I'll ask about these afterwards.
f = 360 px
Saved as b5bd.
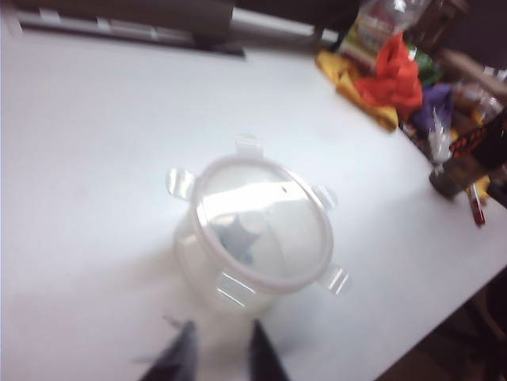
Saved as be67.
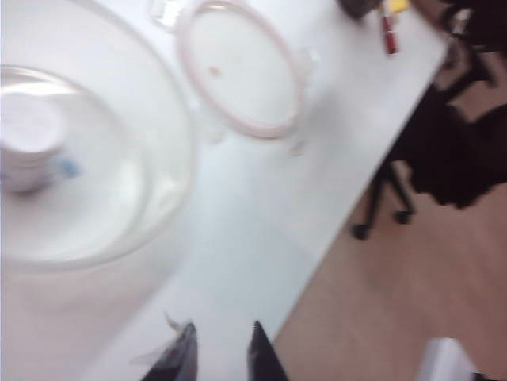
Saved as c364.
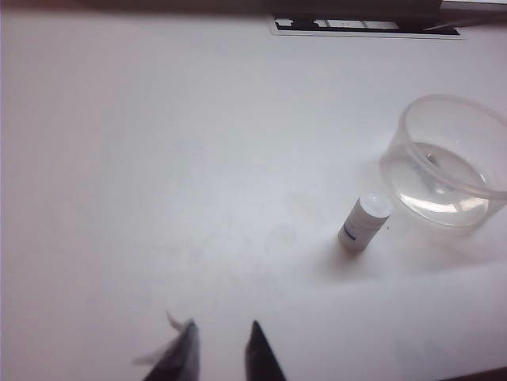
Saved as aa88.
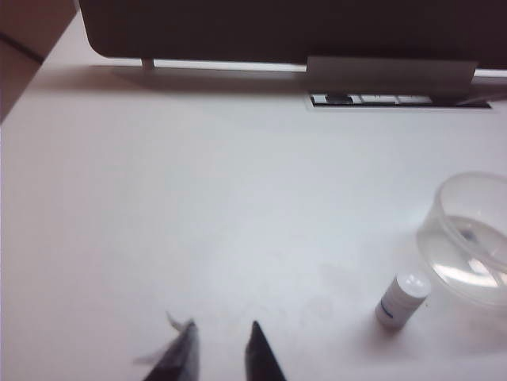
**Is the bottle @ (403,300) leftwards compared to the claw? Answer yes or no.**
no

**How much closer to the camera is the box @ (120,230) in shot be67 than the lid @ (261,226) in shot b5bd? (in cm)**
13.5 centimetres

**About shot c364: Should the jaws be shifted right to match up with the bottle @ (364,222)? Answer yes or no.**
yes

